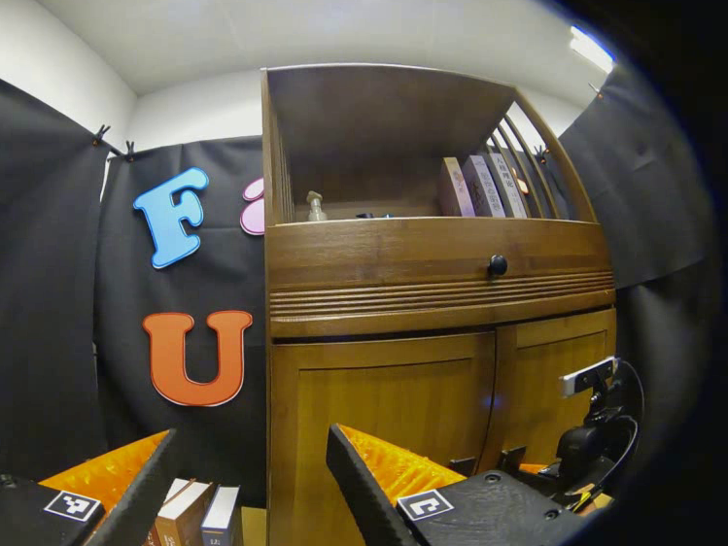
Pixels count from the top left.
Guess how far the spot at (382, 171) is from the lens.
About 75.7 cm
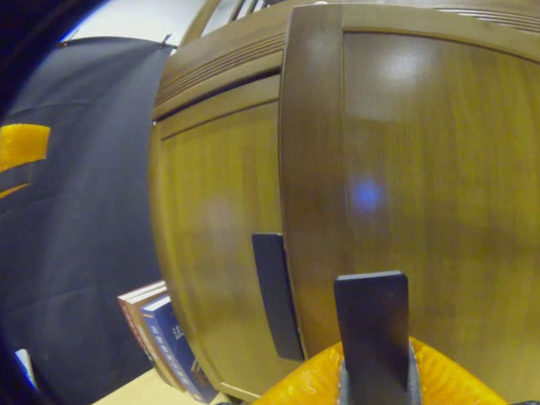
Guess how far the spot at (361, 383) is from the lens.
About 8.3 cm
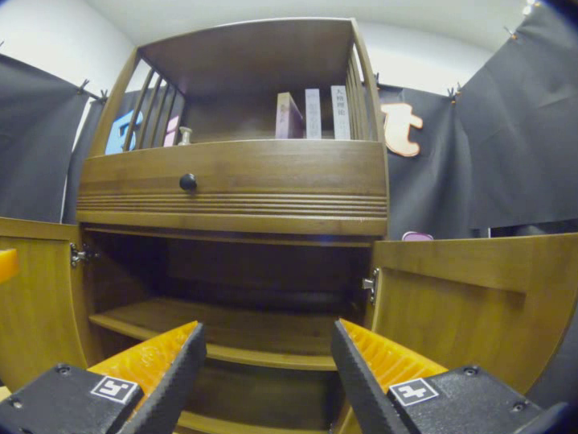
Guess how far the spot at (334, 46) is from the lens.
About 49.5 cm
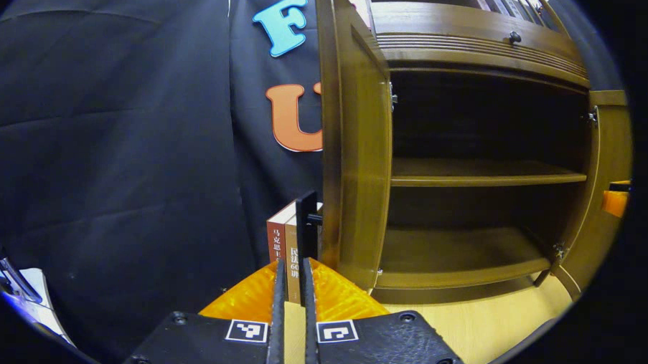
Guess how far the spot at (263, 84) is from the lens.
About 74.8 cm
